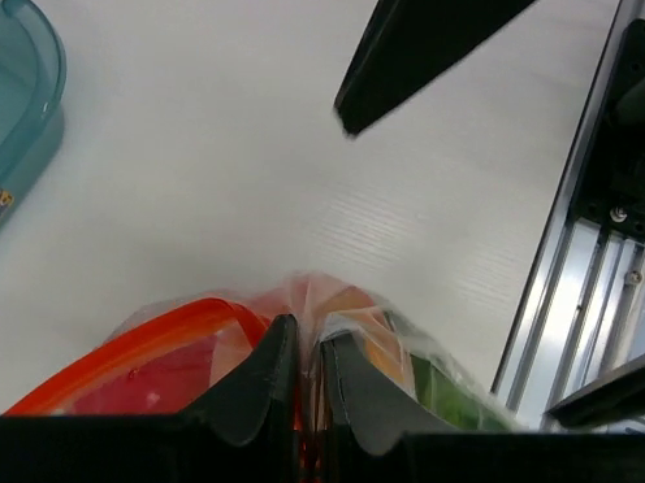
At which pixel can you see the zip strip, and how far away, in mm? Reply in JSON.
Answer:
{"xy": [164, 342], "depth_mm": 164}

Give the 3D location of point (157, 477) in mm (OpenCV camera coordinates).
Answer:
(-11, 16, 34)

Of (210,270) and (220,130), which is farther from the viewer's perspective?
(220,130)

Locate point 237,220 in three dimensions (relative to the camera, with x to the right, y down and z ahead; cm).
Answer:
(-6.8, -1.7, 40.5)

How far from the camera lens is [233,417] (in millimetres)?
77

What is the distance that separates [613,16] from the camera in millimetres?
476

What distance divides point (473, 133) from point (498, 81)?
56mm

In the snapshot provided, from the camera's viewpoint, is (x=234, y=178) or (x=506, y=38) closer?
(x=234, y=178)

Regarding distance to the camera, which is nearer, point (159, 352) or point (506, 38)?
point (159, 352)

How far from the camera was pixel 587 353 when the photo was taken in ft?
1.311

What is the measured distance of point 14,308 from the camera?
0.376 metres

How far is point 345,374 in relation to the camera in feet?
0.326

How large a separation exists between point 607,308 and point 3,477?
1.490 ft

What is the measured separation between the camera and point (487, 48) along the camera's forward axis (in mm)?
459

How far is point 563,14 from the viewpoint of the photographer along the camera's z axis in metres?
0.472

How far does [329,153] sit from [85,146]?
7.87 inches

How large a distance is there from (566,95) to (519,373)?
24.5 centimetres

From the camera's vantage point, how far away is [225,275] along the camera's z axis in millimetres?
394
